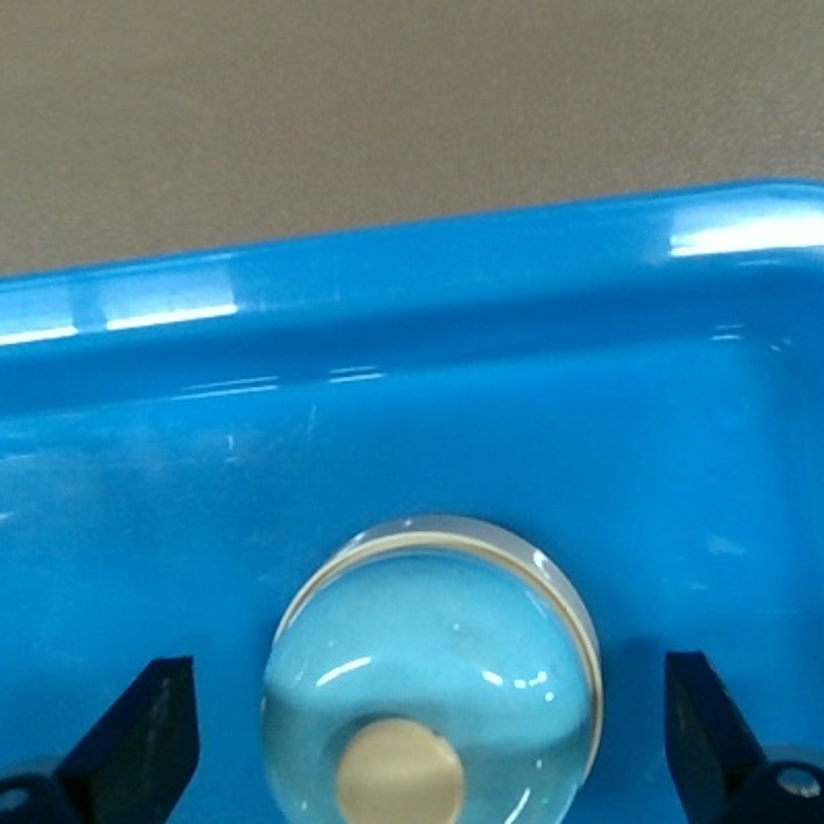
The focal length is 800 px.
To end up at the cream button, should the tray at (732, 396) be nudged left or right?
left
which vertical way in the frame should the gripper move to line up with the tray at (732, 396)?
up
On screen, is the tray at (732, 396) positioned down or up compared with the cream button?
up
